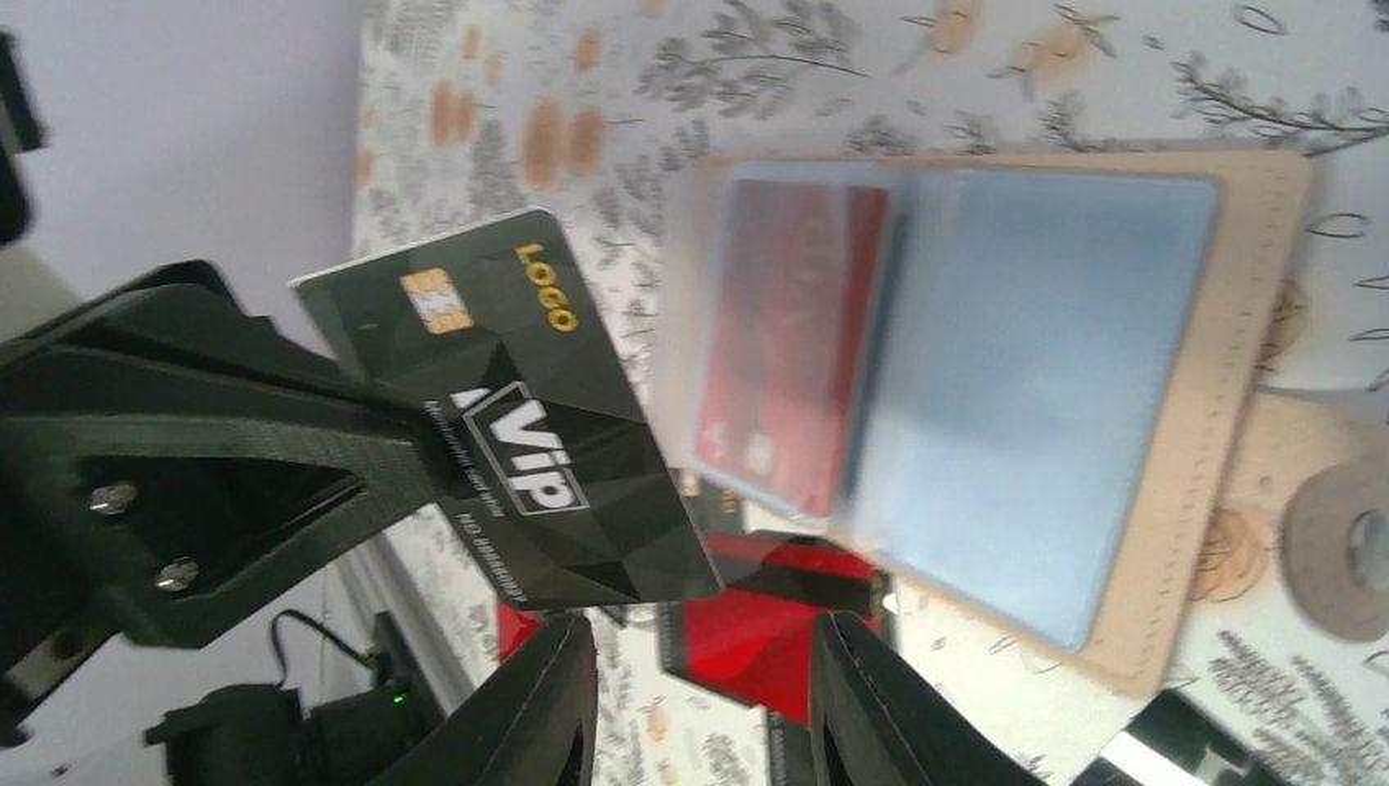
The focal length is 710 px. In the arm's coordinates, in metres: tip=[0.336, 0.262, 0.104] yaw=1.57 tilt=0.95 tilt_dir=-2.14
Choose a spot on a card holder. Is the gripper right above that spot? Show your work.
Card holder: at (1262, 213)
Going straight down, the gripper lands at: (1042, 552)
Gap right in the image ≈ 0.040 m
Gap up in the image ≈ 0.065 m
Image right, in the arm's axes = (cos(yaw), sin(yaw)) = (cos(1.57), sin(1.57)) = (0.001, 1.000)
Image up, in the arm's axes = (-sin(yaw), cos(yaw)) = (-1.000, 0.001)
Move = gap right · image right + gap up · image up = 0.040 · (0.001, 1.000) + 0.065 · (-1.000, 0.001) = (-0.065, 0.040) m
Goal = tip + move = (0.336, 0.262) + (-0.065, 0.040) = (0.271, 0.302) m
Length of the move = √((-0.065)² + 0.040²) = 0.076 m
Lined up (within 0.02 m)? 0.076 ≥ 0.02, so no
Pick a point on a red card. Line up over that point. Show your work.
Red card: at (787, 344)
Going straight down, the gripper lands at: (1042, 552)
Gap right in the image ≈ -0.063 m
Gap up in the image ≈ 0.050 m
Image right, in the arm's axes = (cos(yaw), sin(yaw)) = (cos(1.57), sin(1.57)) = (0.001, 1.000)
Image up, in the arm's axes = (-sin(yaw), cos(yaw)) = (-1.000, 0.001)
Move = gap right · image right + gap up · image up = -0.063 · (0.001, 1.000) + 0.050 · (-1.000, 0.001) = (-0.050, -0.063) m
Goal = tip + move = (0.336, 0.262) + (-0.050, -0.063) = (0.286, 0.199) m
Length of the move = √((-0.050)² + (-0.063)²) = 0.080 m
Lined up before the move (within 0.02 m)? 0.080 ≥ 0.02, so no
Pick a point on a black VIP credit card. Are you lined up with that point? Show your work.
Black VIP credit card: at (508, 426)
Going straight down, the gripper lands at: (1042, 552)
Gap right in the image ≈ -0.051 m
Gap up in the image ≈ 0.030 m
Image right, in the arm's axes = (cos(yaw), sin(yaw)) = (cos(1.57), sin(1.57)) = (0.001, 1.000)
Image up, in the arm's axes = (-sin(yaw), cos(yaw)) = (-1.000, 0.001)
Move = gap right · image right + gap up · image up = -0.051 · (0.001, 1.000) + 0.030 · (-1.000, 0.001) = (-0.030, -0.051) m
Goal = tip + move = (0.336, 0.262) + (-0.030, -0.051) = (0.306, 0.211) m
Length of the move = √((-0.030)² + (-0.051)²) = 0.059 m
Lined up (within 0.02 m)? 0.059 ≥ 0.02, so no
